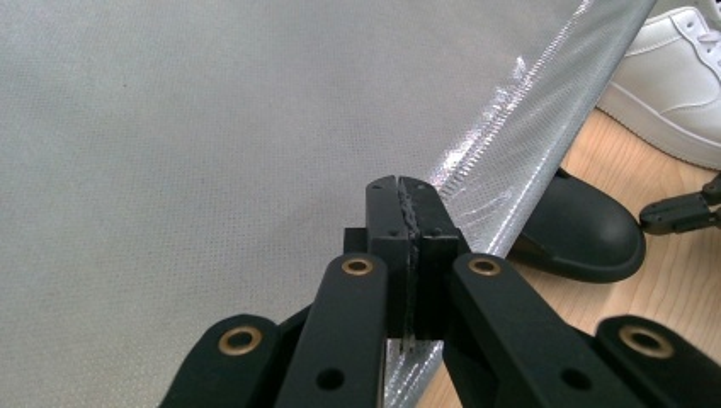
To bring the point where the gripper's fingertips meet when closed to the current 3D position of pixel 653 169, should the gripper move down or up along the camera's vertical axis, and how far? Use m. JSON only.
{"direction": "up", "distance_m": 0.038}

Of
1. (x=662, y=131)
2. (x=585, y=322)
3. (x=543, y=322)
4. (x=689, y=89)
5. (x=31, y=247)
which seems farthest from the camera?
(x=662, y=131)

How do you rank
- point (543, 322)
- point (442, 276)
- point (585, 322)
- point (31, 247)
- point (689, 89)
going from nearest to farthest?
point (543, 322) → point (442, 276) → point (31, 247) → point (585, 322) → point (689, 89)

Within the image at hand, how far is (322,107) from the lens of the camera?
192mm

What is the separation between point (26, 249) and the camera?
0.145 meters

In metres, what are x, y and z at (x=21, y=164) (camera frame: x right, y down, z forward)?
(-0.150, -0.018, 0.162)

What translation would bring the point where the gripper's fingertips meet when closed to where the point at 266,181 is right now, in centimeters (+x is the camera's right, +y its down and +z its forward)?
(-5.5, -1.3, 6.4)

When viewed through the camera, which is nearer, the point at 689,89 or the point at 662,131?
the point at 689,89

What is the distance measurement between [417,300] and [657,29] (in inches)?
15.65

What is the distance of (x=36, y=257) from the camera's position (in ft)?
0.472

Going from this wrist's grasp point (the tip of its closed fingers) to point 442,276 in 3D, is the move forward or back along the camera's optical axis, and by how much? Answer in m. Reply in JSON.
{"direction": "back", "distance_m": 0.027}

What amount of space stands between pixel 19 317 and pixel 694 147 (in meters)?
0.520

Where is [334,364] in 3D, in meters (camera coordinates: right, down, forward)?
(-0.004, 0.023, 0.054)

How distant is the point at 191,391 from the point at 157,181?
0.143 meters

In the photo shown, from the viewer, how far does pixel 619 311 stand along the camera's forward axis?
0.302 meters

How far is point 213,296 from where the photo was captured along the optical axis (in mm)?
150

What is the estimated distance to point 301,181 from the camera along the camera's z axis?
0.178 meters

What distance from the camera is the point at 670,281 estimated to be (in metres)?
0.319

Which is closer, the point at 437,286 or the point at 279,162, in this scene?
the point at 437,286

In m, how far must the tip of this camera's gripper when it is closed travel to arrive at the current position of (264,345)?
0.062

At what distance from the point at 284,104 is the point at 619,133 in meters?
0.377

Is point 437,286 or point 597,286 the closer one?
point 437,286

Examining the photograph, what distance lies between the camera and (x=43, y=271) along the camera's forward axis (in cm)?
14.1

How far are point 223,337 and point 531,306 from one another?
5.3 cm

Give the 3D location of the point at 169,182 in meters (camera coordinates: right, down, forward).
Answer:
(-0.088, -0.010, 0.169)

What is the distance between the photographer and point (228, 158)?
177 millimetres

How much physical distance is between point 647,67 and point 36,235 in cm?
47.3
